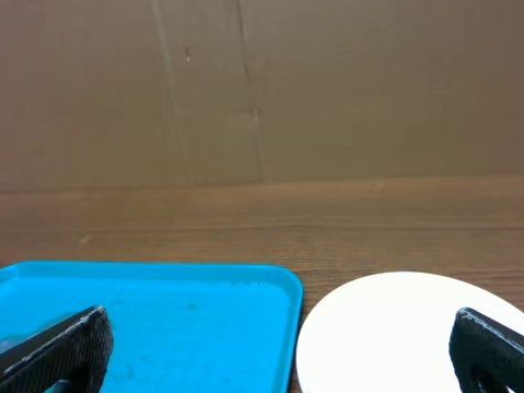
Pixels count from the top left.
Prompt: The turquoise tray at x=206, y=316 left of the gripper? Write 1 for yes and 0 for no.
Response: 1

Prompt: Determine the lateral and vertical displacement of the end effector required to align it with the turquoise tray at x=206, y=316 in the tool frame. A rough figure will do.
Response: 3 inches left; 7 inches down

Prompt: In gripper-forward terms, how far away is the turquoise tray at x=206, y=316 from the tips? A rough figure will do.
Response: 8 inches

